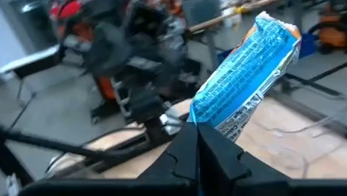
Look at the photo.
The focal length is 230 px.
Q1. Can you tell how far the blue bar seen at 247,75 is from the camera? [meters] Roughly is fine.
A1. I'd estimate 0.11 m.

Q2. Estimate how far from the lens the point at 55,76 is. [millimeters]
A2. I'd say 4145 mm.

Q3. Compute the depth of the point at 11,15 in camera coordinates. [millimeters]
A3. I'd estimate 4035 mm.

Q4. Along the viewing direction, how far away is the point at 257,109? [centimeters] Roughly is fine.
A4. Close to 67 cm.

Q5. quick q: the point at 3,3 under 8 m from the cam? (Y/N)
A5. Y.

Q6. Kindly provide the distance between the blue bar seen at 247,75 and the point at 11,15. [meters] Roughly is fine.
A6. Best guess: 5.13 m.

